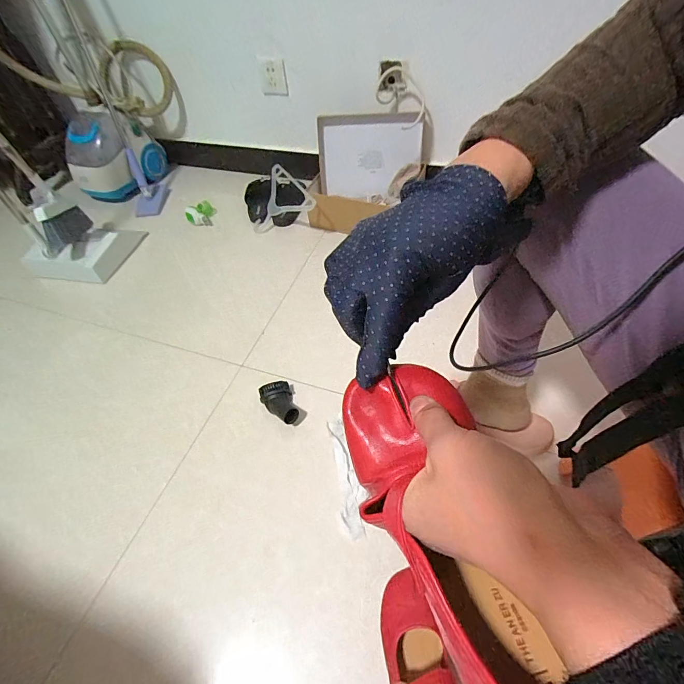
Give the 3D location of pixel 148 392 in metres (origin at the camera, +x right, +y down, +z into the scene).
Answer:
(-0.448, 0.117, 0.836)

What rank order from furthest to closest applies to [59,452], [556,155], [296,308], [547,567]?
[296,308], [59,452], [556,155], [547,567]

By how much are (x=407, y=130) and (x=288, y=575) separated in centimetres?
116.1

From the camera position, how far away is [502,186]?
0.777ft

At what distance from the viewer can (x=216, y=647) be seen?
1.811 ft

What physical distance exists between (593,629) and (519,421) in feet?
1.754

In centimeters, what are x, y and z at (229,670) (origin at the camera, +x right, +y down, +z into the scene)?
(-16.7, 48.6, 53.5)

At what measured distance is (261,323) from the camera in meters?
0.952

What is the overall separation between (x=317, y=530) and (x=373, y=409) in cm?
48.0

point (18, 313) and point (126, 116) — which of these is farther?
point (126, 116)

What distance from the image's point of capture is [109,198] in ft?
4.436

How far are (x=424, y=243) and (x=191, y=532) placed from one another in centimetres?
66.3

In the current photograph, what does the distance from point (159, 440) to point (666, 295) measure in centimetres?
84.6

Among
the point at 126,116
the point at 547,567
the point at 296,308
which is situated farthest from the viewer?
the point at 126,116

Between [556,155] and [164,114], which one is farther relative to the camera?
[164,114]

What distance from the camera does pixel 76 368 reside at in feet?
2.890

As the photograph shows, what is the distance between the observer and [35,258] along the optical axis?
1.060 meters

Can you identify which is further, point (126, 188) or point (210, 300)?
point (126, 188)

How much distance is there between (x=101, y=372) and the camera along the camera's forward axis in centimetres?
87.4

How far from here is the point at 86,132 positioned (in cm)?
129.1

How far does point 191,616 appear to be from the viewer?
0.575 metres

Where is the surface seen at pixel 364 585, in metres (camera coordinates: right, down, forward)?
(0.035, 0.390, 0.579)

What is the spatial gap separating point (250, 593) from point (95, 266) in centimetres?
97.4
